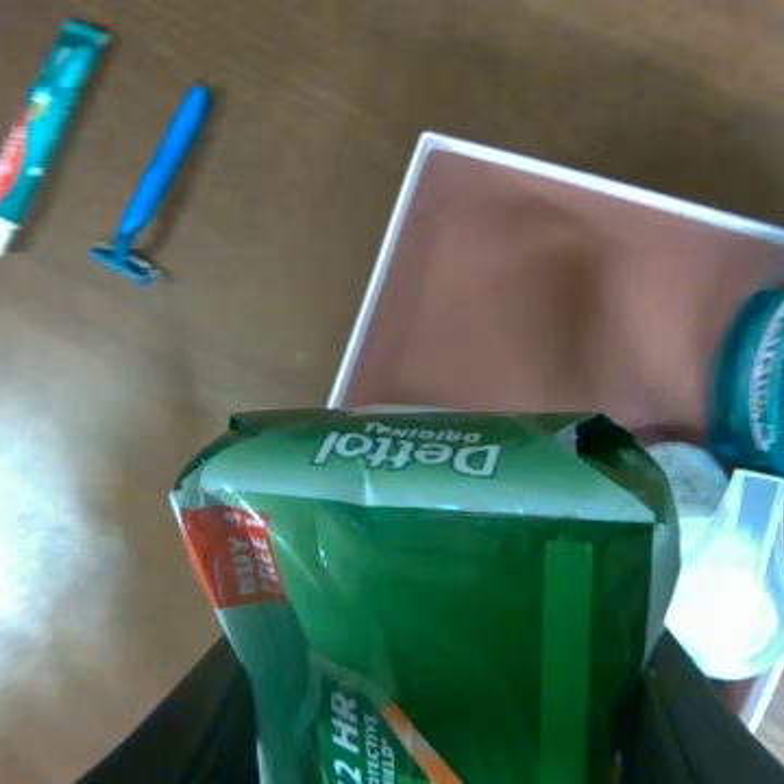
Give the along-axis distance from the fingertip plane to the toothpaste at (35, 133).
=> 35.6 cm
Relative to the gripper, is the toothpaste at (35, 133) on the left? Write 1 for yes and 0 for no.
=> 1
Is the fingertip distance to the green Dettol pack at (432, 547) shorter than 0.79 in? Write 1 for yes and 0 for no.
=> 0
